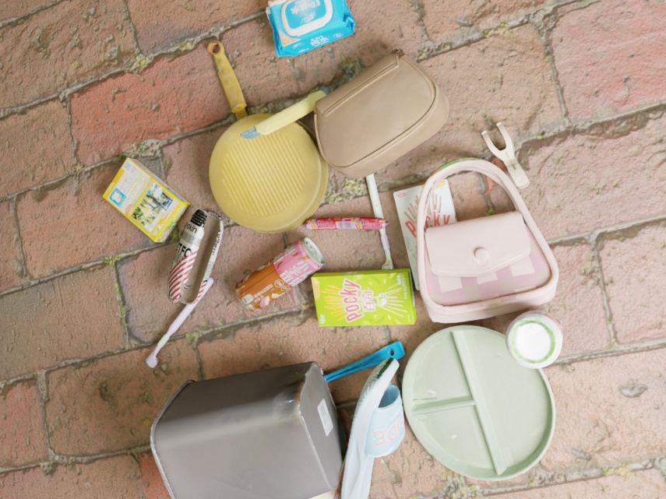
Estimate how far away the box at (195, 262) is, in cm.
121.0
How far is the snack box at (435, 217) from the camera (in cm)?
109.4
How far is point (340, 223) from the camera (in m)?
1.120
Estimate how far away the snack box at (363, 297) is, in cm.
111.1
